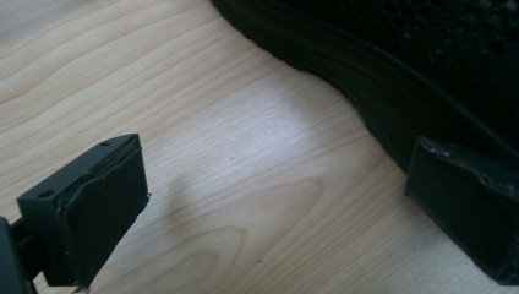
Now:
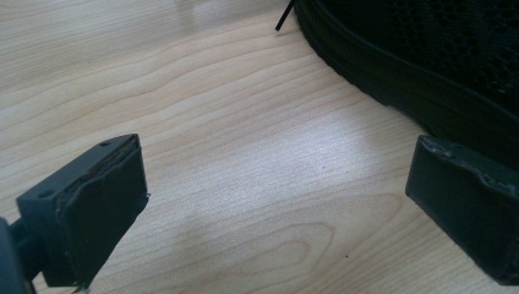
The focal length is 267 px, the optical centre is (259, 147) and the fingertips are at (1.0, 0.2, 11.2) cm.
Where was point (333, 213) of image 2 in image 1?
[244, 213]
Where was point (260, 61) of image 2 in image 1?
[155, 37]
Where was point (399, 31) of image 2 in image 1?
out of view
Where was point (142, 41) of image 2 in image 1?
[7, 28]
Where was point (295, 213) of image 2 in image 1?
[200, 220]
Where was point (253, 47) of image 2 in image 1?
[147, 19]
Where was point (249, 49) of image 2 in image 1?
[141, 23]
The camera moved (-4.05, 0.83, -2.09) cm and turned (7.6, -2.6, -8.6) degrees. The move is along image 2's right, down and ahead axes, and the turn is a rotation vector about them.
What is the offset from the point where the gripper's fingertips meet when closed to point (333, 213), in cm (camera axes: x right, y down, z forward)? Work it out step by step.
In image 1: (244, 213)
Lens distortion: small
Corrected for the turn = (244, 213) rotated by (-7.6, 2.6, 8.6) degrees = (243, 250)
Shift in x = 243 − 333 = -90 px
Pixels from centre = 243 − 259 = -16 px
Depth = (focal length × move right − pixels from centre × move ahead) ÷ shift = (267 × (-4.05) − (-16) × (-2.09)) ÷ (-90) = (-1081.35 − 33.44) ÷ (-90) = -1114.79 ÷ (-90) = 12.4 cm
Right of the camera = (x − centre x) × depth ÷ focal length = (333 − 259) × 12.4 ÷ 267 = 3.4 cm
Down from the camera = (y − centre y) × depth ÷ focal length = (213 − 147) × 12.4 ÷ 267 = 3.1 cm
Offset = (right, down, depth) − fingertips = (3.4, 3.1, 12.4) − (1.0, 0.2, 11.2) = (2.4, 2.9, 1.2) cm
Between the fingers? no
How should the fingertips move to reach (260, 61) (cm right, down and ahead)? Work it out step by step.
In image 1: (155, 37)
Lens distortion: small
Corrected for the turn = (155, 37) rotated by (-7.6, 2.6, 8.6) degrees = (187, 65)
Shift in x = 187 − 260 = -73 px
Pixels from centre = 187 − 259 = -72 px
Depth = (focal length × move right − pixels from centre × move ahead) ÷ shift = (267 × (-4.05) − (-72) × (-2.09)) ÷ (-73) = (-1081.35 − 150.48) ÷ (-73) = -1231.83 ÷ (-73) = 16.9 cm
Right of the camera = (x − centre x) × depth ÷ focal length = (260 − 259) × 16.9 ÷ 267 = 0.1 cm
Down from the camera = (y − centre y) × depth ÷ focal length = (61 − 147) × 16.9 ÷ 267 = -5.4 cm
Offset = (right, down, depth) − fingertips = (0.1, -5.4, 16.9) − (1.0, 0.2, 11.2) = (-0.9, -5.6, 5.7) cm
Between the fingers? no
